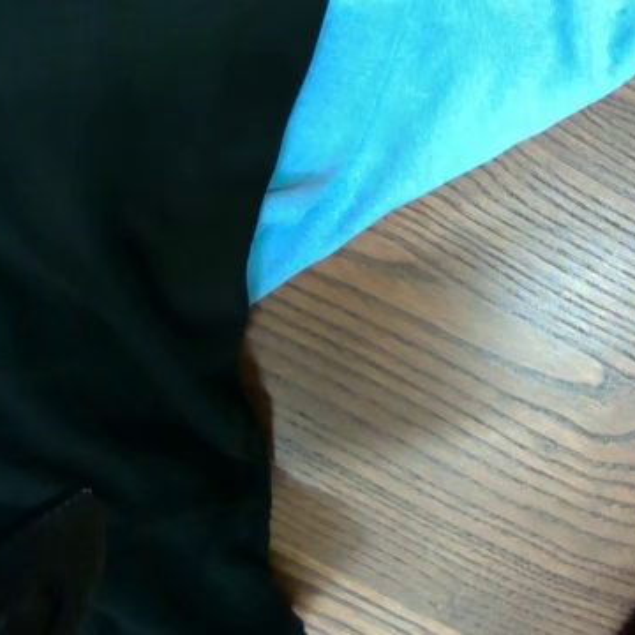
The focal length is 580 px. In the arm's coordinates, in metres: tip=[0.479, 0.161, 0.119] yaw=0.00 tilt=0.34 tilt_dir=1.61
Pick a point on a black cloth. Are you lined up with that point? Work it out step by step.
Black cloth: at (48, 131)
Where the gripper would land: (379, 369)
Offset right in the picture ≈ -0.113 m
Offset up in the picture ≈ 0.084 m
Picture right, in the arm's axes = (cos(yaw), sin(yaw)) = (cos(0.00), sin(0.00)) = (1.000, 0.000)
Picture up, in the arm's axes = (-sin(yaw), cos(yaw)) = (0.000, 1.000)
Move = offset right × picture right + offset up × picture up = -0.113 × (1.000, 0.000) + 0.084 × (0.000, 1.000) = (-0.113, 0.084) m
Goal = tip + move = (0.479, 0.161) + (-0.113, 0.084) = (0.366, 0.245) m
Distance to move = √((-0.113)² + 0.084²) = 0.141 m
Lined up (within 0.02 m)? 0.141 ≥ 0.02, so no
